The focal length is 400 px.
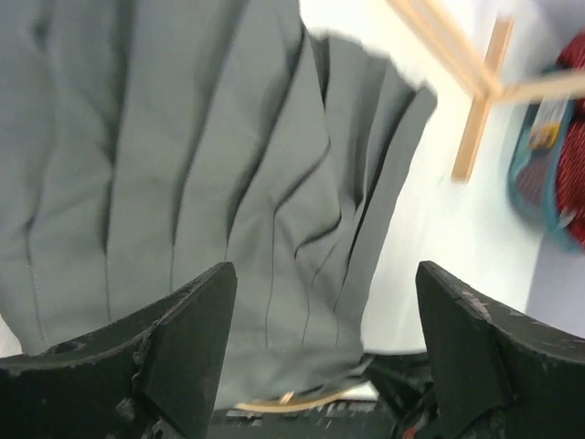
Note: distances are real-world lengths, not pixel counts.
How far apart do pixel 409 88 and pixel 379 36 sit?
7.1 centimetres

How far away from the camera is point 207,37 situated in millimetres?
300

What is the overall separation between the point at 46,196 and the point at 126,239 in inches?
2.20

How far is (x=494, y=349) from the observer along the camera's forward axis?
77 millimetres

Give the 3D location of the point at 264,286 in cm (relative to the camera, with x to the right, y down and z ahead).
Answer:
(-2.4, 6.2, 36.5)

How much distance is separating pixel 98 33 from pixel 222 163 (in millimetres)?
117

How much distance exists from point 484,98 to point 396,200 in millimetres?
235

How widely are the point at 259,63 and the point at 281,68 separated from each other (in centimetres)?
2.2

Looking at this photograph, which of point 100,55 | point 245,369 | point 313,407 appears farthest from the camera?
point 313,407

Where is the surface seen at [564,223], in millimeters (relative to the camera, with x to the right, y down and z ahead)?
(449, 7, 608)

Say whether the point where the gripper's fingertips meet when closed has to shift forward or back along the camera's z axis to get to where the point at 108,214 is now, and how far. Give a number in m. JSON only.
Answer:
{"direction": "forward", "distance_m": 0.134}

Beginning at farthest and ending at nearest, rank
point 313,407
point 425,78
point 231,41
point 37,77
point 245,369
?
1. point 425,78
2. point 313,407
3. point 245,369
4. point 231,41
5. point 37,77

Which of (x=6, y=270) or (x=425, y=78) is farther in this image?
(x=425, y=78)

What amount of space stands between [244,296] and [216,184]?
4.18 inches

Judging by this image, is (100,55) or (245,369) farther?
(245,369)

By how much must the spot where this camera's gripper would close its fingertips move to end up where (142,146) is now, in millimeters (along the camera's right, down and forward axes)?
(-116, -70, 136)

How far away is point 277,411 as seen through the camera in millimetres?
388

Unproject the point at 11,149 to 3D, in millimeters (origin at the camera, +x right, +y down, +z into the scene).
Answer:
(-163, -41, 246)

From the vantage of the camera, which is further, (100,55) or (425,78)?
(425,78)

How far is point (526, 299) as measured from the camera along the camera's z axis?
72.4cm

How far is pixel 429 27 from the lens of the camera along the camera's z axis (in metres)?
0.48

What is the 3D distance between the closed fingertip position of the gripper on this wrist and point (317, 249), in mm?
254

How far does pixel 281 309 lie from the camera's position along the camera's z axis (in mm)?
366

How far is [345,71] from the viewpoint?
0.41 m

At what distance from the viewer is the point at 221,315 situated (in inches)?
5.21

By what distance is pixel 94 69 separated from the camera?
0.27 metres

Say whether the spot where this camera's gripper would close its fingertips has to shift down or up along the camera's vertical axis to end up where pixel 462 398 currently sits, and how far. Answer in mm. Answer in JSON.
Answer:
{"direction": "down", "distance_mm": 27}
